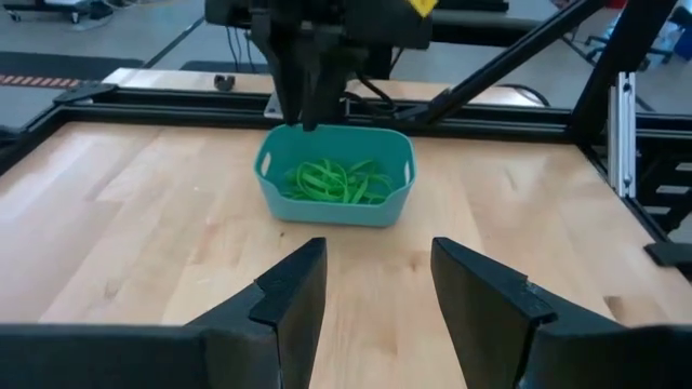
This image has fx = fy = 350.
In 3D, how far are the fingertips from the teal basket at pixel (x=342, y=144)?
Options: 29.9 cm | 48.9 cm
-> 29.9 cm
